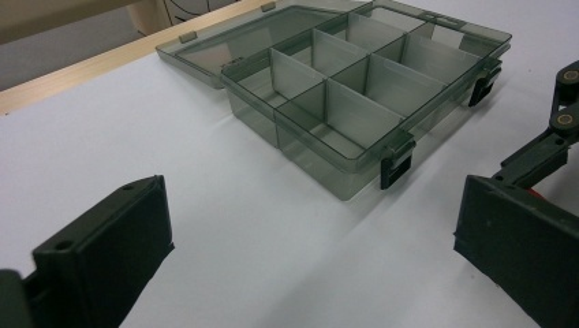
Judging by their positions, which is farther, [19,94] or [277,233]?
[19,94]

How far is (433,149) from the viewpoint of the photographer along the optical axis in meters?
0.216

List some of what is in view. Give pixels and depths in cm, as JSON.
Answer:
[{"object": "box", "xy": [362, 103], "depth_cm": 19.4}]

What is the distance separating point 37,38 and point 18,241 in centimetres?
243.7

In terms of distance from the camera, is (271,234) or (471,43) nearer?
(271,234)

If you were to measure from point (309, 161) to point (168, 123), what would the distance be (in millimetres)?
132

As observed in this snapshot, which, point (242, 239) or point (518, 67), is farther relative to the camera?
point (518, 67)

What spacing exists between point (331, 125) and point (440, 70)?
0.328 ft

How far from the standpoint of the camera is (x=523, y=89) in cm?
25.8

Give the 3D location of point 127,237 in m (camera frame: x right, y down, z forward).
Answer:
(-0.040, 0.018, 0.072)

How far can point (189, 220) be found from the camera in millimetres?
186

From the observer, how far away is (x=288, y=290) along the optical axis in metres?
0.155

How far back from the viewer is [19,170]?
8.73 inches

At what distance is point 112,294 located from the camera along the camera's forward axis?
0.067 metres

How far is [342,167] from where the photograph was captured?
0.160 meters

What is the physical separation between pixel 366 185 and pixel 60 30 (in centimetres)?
257.5

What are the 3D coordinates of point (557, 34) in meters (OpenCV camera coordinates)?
(0.289, -0.139, 0.318)

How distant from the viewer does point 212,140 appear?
234 millimetres
